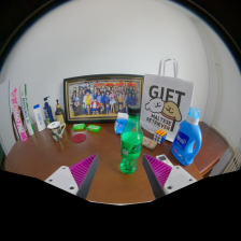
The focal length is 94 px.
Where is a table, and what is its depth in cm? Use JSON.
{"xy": [113, 185], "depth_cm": 26.2}
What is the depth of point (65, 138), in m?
0.496
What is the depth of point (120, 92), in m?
0.658
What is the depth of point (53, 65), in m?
0.535
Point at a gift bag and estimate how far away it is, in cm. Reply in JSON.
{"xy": [167, 105], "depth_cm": 45.4}
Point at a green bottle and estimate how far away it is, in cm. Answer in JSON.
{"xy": [130, 148], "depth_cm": 24.6}
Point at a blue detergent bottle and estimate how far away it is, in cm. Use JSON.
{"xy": [188, 140], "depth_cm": 29.8}
